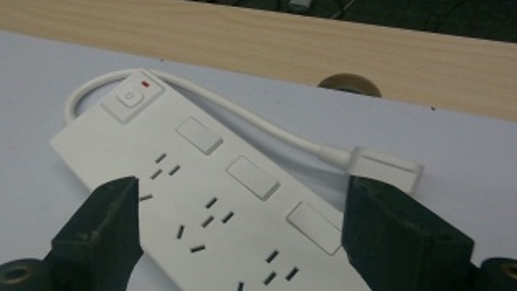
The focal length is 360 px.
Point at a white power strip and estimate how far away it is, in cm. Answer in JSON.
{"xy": [240, 230], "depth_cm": 18.8}
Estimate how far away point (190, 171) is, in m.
0.21
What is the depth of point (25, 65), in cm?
31.2
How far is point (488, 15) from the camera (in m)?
1.02
